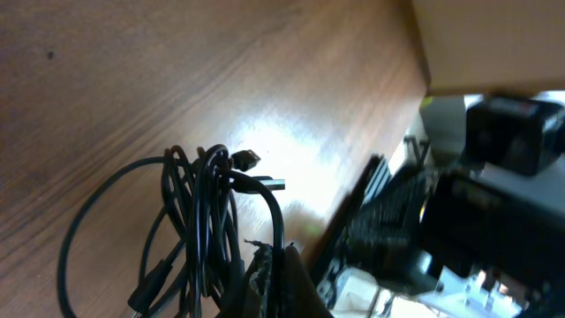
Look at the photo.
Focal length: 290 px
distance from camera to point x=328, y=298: 18.4in
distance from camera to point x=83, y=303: 10.1in
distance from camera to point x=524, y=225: 6.8in
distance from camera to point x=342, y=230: 19.6in
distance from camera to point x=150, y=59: 11.1in
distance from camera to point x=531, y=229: 6.6in
